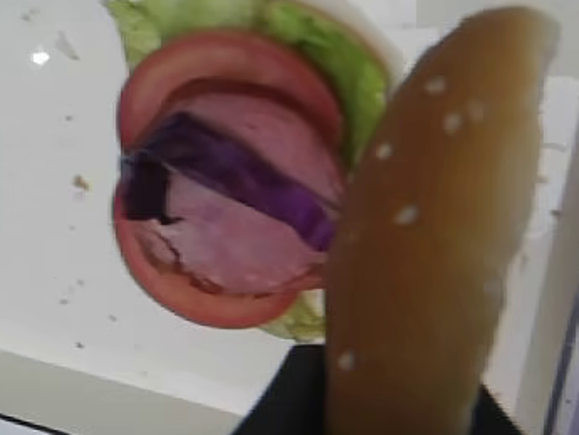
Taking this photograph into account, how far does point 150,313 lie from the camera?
310 mm

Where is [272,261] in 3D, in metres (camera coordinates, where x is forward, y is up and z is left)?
(0.234, -0.012, 0.005)

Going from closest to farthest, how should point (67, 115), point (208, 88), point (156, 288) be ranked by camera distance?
point (208, 88) < point (156, 288) < point (67, 115)

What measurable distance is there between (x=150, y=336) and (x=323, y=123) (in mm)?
131

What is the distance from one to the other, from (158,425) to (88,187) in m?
0.092

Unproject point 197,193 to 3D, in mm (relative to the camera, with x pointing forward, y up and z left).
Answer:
(229, 7, 25)

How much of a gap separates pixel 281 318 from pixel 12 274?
0.114 m

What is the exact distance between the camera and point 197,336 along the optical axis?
0.307m

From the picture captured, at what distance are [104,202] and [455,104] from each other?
0.758ft

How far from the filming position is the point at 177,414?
0.318 metres

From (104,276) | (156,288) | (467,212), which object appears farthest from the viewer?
(104,276)

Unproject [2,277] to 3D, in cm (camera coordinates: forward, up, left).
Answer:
(32.6, -2.2, 10.7)

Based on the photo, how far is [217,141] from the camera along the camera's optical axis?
21.5 centimetres

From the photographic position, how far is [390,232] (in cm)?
8.1

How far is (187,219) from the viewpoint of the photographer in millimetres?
234

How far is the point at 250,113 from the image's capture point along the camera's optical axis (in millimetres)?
215

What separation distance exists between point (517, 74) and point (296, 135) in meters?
0.135

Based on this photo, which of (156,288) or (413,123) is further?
(156,288)

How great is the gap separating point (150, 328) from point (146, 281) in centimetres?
6.2

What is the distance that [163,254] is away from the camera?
0.805 feet

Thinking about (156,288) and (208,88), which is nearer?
(208,88)

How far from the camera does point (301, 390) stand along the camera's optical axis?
10.2 cm
